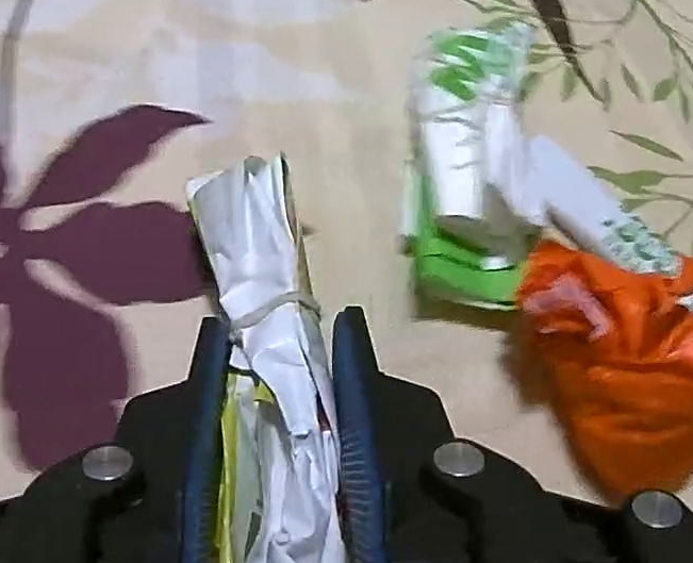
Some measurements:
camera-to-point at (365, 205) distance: 168 mm
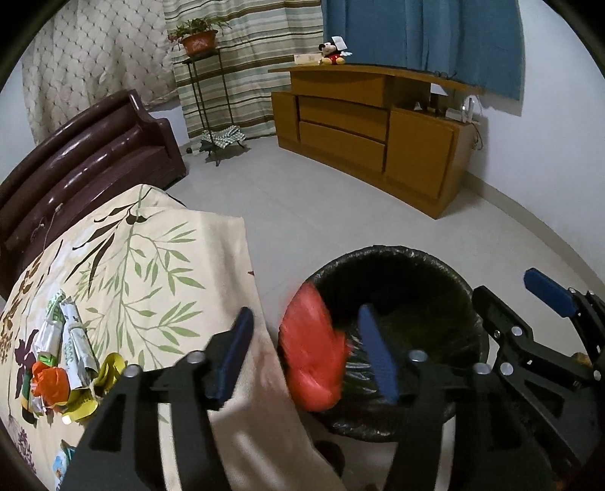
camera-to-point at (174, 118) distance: 1723 mm
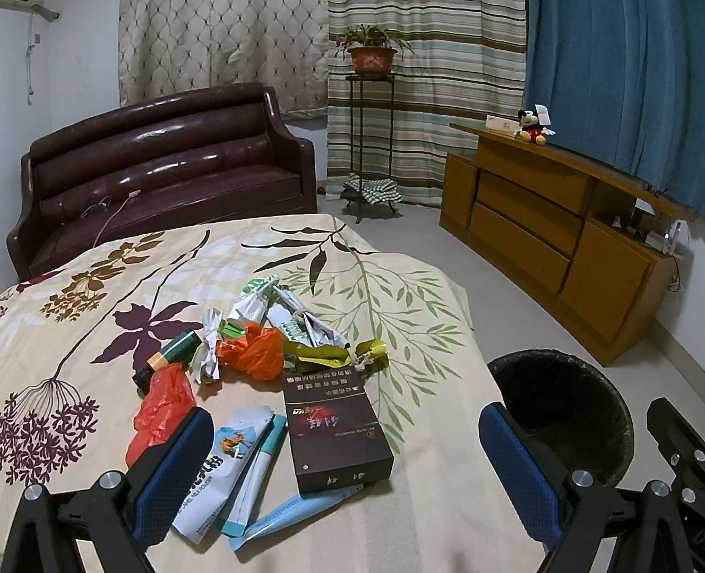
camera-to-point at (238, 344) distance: 245 mm
